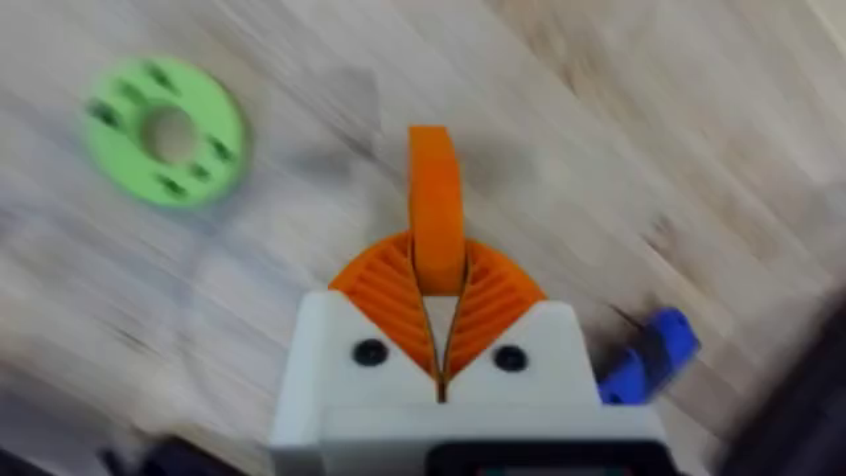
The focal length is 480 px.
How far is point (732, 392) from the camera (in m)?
0.448
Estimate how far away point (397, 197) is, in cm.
35.7
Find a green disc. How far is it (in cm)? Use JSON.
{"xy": [151, 85], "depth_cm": 29.2}
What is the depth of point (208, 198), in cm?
31.5
